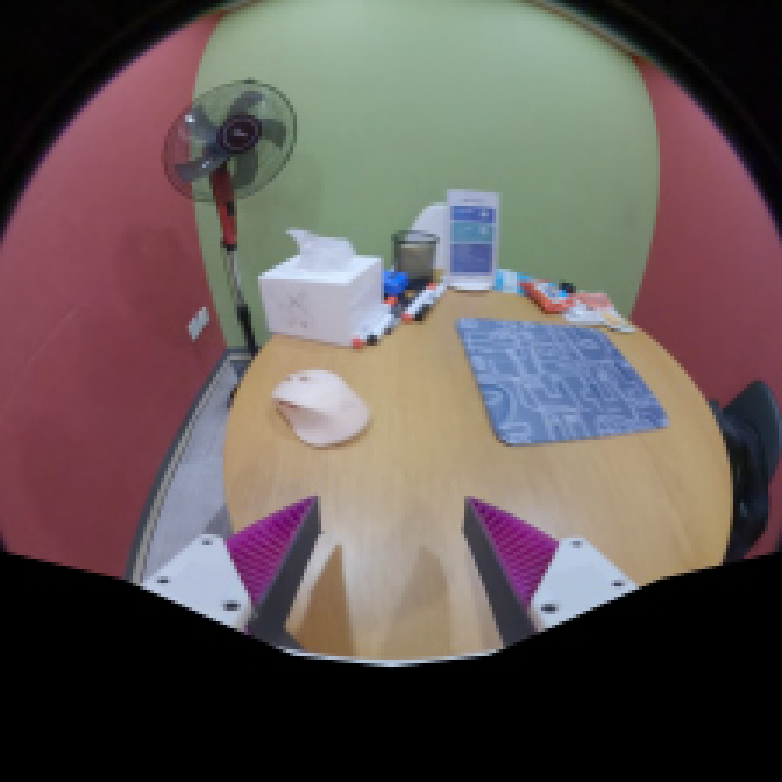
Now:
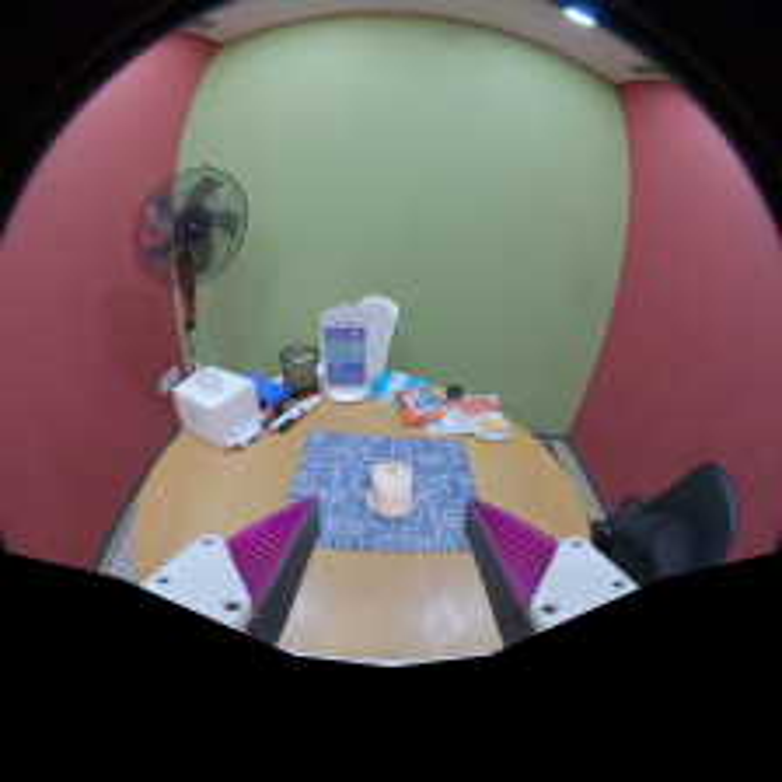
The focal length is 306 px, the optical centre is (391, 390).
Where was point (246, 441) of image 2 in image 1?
[381, 332]
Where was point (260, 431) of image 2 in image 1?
[394, 319]
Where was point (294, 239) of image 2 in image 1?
[341, 154]
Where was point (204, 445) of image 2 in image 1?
[315, 346]
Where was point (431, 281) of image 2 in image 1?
hidden
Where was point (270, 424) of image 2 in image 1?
[403, 311]
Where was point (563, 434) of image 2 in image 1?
hidden
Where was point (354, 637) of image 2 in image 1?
[625, 541]
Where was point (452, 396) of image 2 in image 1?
[567, 290]
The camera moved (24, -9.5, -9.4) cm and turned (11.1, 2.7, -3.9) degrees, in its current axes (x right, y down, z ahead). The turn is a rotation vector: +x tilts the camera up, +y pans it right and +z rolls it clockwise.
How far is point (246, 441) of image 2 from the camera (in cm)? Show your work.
In image 1: (381, 332)
Lens distortion: too large to triangulate
Depth by eye: about 51.8 cm
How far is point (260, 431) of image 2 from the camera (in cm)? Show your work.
In image 1: (394, 319)
Lens distortion: too large to triangulate
Depth by eye: about 54.8 cm
